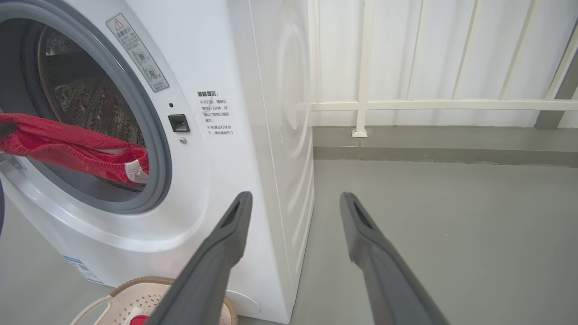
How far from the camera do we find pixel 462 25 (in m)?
0.897

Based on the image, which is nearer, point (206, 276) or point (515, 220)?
point (206, 276)

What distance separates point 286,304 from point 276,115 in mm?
357

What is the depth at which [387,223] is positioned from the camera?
724mm

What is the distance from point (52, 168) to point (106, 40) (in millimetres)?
315

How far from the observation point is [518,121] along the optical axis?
105.2cm

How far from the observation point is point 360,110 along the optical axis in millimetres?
1094

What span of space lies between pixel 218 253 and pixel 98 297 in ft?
2.576

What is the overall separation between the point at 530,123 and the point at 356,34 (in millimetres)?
972

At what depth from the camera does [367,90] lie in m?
1.033

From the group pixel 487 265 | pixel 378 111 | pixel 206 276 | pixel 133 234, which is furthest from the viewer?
pixel 378 111

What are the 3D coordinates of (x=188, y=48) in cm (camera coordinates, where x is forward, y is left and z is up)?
(19.8, 9.0, 12.1)

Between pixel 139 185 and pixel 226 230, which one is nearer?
pixel 226 230

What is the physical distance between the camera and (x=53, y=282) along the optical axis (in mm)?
648

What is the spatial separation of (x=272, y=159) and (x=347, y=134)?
96.4 cm

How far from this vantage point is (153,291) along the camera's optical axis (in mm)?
475

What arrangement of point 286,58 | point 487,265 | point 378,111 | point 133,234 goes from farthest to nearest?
1. point 378,111
2. point 487,265
3. point 133,234
4. point 286,58

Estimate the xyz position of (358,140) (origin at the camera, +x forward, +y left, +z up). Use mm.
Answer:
(1118, -356, 205)

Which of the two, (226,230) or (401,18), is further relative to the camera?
(401,18)

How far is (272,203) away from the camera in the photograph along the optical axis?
0.317 metres

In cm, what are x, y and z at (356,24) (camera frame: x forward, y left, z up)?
(100.2, -31.4, 72.5)

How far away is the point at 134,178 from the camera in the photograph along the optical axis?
1.172 feet

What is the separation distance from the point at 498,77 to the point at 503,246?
828 millimetres
